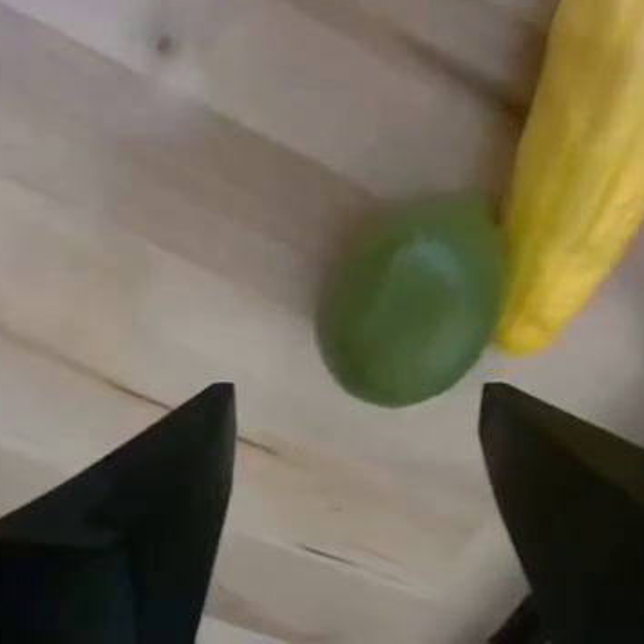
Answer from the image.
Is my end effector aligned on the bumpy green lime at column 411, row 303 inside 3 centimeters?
Yes

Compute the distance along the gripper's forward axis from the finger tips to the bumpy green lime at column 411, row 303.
Approximately 1.7 inches

